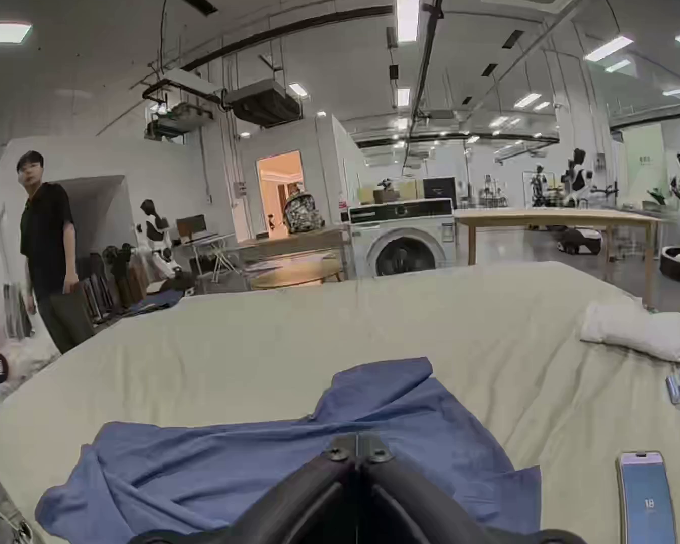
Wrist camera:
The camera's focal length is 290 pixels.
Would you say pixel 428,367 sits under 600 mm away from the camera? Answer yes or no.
yes
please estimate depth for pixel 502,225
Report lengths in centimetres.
About 147.3 cm.
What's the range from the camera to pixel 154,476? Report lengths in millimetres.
Close to 287 mm.
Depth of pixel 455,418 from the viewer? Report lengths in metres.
Depth: 0.331 m.
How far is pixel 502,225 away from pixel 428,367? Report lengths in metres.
Approximately 1.364 m.
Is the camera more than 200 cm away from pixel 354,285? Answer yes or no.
no
